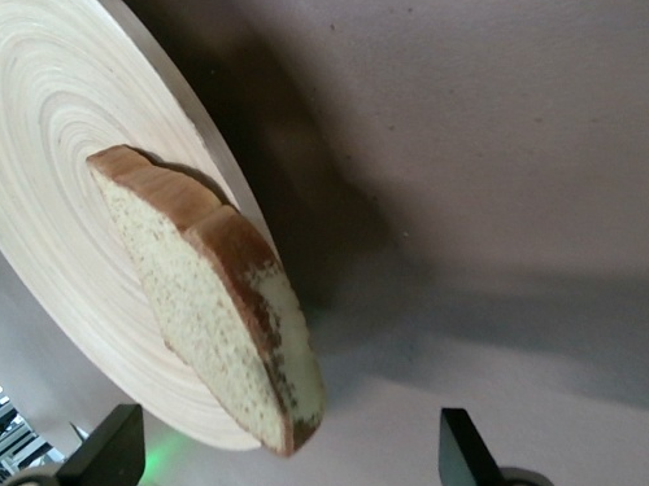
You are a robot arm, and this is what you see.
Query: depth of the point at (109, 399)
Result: 60.1 centimeters
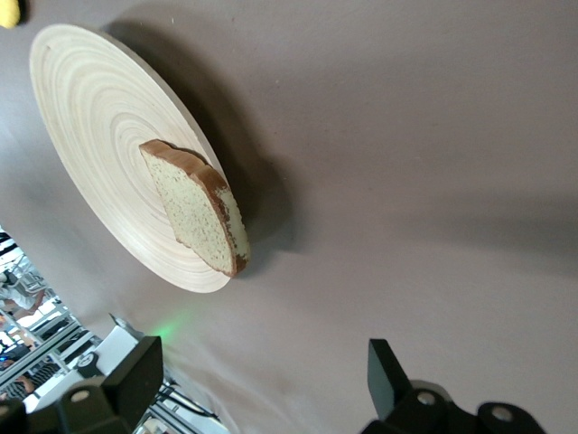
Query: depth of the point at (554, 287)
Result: 20.7 centimeters
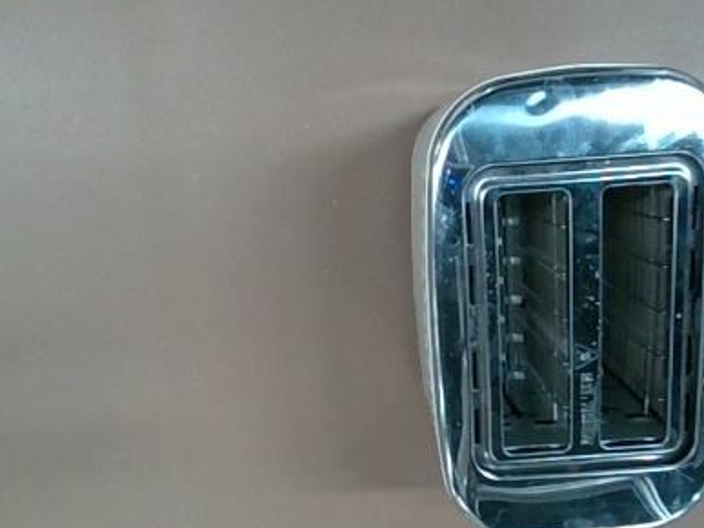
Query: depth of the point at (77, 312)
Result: 55.0 centimeters
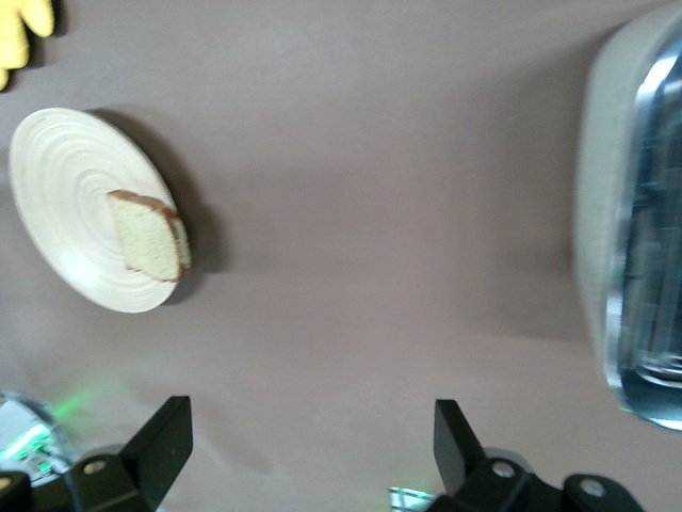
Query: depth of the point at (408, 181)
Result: 43.3 centimeters
